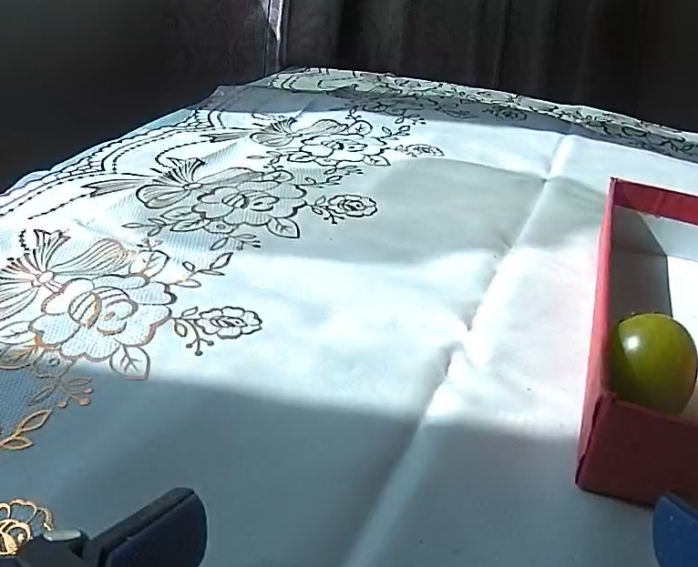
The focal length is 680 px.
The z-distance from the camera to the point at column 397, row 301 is 272 millimetres.
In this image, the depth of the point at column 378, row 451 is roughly 198 millimetres.
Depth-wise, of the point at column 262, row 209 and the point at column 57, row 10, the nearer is the point at column 262, row 209.
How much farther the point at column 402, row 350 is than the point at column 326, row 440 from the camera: 41 millimetres.
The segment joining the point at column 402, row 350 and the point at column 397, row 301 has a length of 34 millimetres.
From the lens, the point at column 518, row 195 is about 384 millimetres away.
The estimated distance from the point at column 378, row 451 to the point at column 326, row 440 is 16 millimetres.
